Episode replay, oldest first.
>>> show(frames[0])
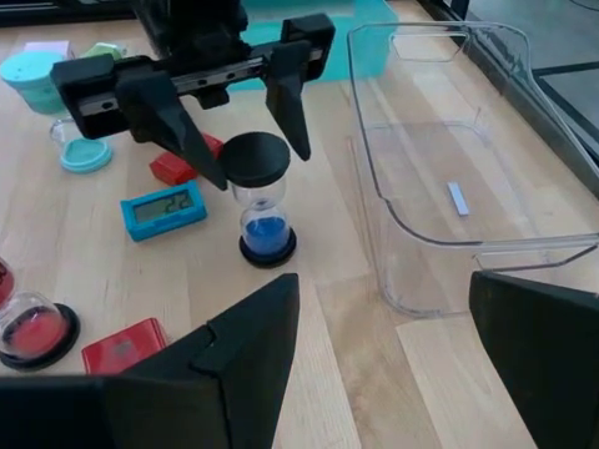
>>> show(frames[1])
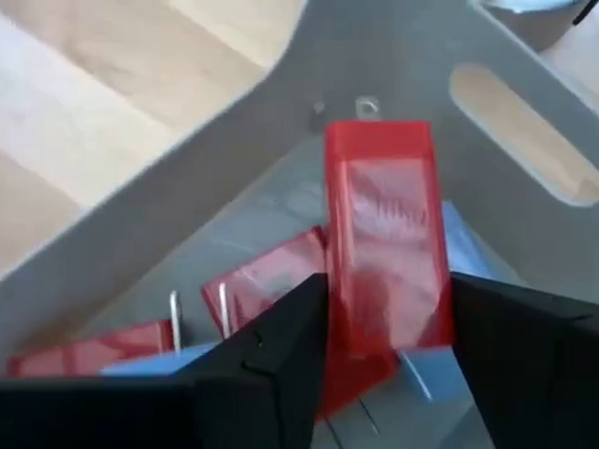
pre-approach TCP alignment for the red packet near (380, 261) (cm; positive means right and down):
-0.4, -1.4
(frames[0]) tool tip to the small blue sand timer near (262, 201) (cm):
18.0
